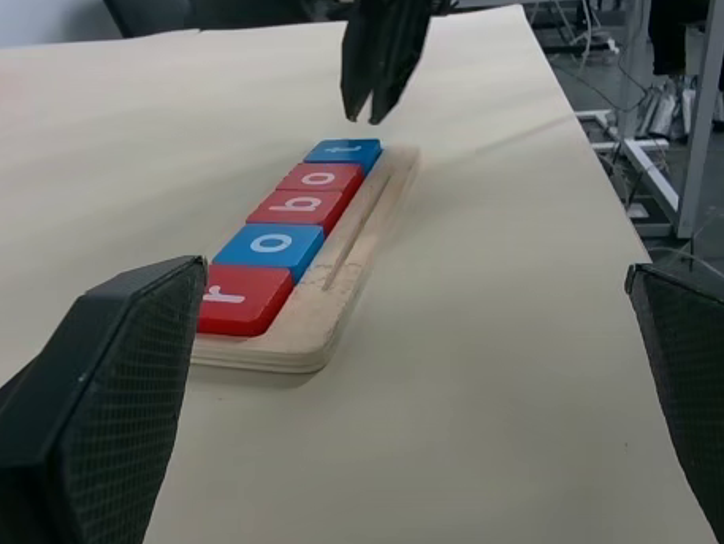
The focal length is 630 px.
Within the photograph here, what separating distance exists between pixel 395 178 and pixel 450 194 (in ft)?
0.083

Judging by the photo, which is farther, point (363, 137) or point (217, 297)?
point (363, 137)

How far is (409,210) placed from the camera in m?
0.261

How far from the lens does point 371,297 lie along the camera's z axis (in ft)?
0.675

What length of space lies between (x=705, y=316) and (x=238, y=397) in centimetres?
12.2

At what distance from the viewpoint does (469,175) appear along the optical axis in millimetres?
285

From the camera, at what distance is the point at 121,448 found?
70 mm

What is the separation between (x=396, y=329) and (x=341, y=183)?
9.1cm

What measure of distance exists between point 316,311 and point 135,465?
0.368ft

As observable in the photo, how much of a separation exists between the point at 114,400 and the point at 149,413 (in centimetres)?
1.2

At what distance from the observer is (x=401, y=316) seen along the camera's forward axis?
0.195m

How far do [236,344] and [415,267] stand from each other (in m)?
0.073

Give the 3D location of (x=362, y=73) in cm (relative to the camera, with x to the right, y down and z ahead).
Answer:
(0.0, -10.0, 30.8)

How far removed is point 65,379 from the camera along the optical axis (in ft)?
0.208

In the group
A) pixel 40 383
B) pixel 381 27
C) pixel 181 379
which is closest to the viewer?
pixel 40 383

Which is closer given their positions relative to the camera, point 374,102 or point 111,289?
point 111,289

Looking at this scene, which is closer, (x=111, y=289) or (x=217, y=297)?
(x=111, y=289)

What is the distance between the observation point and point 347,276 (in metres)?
0.201

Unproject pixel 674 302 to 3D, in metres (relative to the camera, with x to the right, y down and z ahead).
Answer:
(0.044, 0.004, 0.087)

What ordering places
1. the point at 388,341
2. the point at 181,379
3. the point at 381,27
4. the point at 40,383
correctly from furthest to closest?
the point at 381,27
the point at 388,341
the point at 181,379
the point at 40,383

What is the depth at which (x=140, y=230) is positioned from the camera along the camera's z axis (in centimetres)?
26.9

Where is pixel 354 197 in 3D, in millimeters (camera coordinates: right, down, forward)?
(-3, -31, 258)

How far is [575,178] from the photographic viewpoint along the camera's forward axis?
276 millimetres
